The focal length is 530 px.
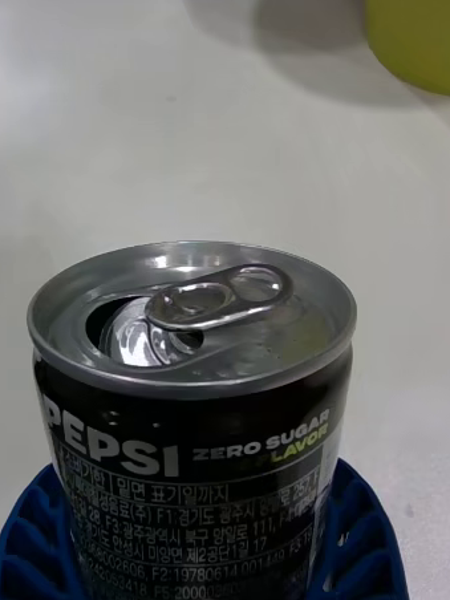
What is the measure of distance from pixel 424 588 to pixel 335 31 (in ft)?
1.204

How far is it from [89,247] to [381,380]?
19.3 cm

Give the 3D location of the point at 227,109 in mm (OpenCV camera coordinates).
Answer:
(2, -138, 374)

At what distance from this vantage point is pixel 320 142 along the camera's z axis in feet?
1.132

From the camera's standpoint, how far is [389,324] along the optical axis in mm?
280

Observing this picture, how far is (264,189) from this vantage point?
334 mm

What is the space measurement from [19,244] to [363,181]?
0.227 meters

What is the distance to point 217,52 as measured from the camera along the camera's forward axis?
1.329 ft

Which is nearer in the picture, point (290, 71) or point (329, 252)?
point (329, 252)

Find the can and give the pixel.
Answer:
[193, 430]

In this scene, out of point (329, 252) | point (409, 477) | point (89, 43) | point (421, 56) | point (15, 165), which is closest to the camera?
point (409, 477)

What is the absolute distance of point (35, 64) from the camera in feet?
1.435

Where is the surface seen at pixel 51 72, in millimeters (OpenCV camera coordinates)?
(-147, -193, 428)

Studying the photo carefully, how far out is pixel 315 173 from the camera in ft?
1.094

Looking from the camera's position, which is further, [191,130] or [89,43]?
[89,43]

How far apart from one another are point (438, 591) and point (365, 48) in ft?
1.127

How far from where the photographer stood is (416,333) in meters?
0.275

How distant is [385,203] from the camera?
1.034 feet
